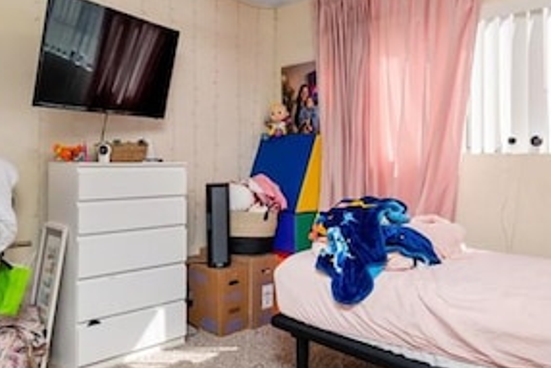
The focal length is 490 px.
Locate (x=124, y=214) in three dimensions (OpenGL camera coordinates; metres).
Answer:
(-0.88, -0.17, -2.74)

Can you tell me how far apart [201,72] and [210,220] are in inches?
46.5

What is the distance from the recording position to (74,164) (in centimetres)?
260

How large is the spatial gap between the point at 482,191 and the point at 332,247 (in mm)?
1321

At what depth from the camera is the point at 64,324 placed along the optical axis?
2.62m

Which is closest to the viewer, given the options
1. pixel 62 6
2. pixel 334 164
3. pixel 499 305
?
pixel 499 305

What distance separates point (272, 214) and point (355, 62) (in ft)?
4.07

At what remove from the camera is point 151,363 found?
276cm

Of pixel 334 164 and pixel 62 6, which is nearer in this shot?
pixel 62 6

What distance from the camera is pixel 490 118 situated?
10.5ft

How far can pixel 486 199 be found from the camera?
3169 mm

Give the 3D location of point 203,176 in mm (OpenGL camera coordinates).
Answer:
(-592, 65, -3813)

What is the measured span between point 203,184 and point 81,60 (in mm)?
1463

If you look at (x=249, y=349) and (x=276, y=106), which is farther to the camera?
(x=276, y=106)

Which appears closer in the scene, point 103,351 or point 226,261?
point 103,351

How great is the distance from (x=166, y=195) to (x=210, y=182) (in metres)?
0.92

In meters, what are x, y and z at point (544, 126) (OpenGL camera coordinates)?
(1.50, 0.34, -3.00)

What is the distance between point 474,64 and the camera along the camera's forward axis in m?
3.21

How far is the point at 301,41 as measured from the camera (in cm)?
407

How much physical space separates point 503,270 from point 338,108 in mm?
1744

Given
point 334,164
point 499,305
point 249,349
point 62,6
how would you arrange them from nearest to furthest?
point 499,305 → point 62,6 → point 249,349 → point 334,164

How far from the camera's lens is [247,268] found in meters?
3.44

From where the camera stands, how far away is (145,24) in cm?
294
